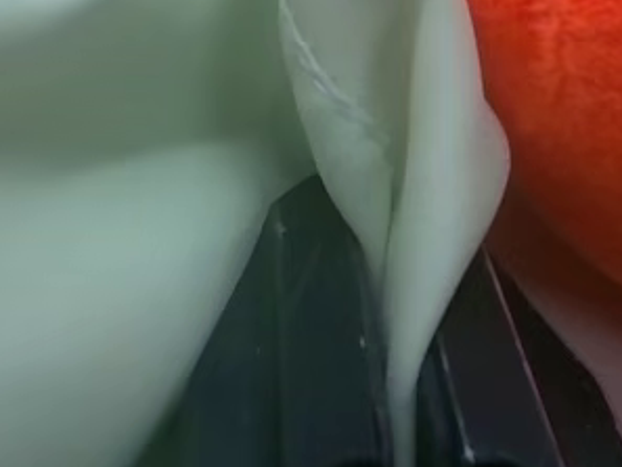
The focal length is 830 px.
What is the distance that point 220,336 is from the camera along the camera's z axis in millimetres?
66

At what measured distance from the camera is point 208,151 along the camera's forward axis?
8.5 cm

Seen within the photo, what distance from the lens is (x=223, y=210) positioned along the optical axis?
8.1 centimetres

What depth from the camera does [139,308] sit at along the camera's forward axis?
0.074m

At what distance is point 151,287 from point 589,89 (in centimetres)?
4.2

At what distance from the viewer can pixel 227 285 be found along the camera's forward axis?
0.255 ft

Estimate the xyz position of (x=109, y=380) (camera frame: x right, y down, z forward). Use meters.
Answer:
(-0.017, 0.012, 0.070)

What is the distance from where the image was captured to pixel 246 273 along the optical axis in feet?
0.238

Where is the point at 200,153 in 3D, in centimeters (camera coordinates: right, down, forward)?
(-1.2, -0.8, 8.5)

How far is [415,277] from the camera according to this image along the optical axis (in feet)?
0.229

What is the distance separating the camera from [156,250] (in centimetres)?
7.7

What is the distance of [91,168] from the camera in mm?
81

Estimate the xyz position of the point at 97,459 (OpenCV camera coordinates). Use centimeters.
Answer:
(-1.8, 1.9, 7.0)
